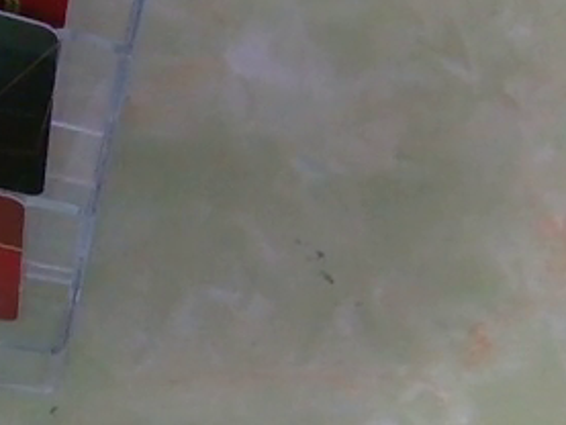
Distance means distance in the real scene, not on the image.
- d(the point at (123,221), the point at (283,182)): 2 inches
- point-to-point distance the point at (178,195)–the point at (491,329): 4 inches
- true distance the point at (542,244) to the point at (119,379): 5 inches
- distance camera to the point at (123,221): 9 inches
- the point at (491,329) depth: 9 inches
- distance camera to the point at (542,244): 10 inches
- depth of the point at (283,182): 9 inches
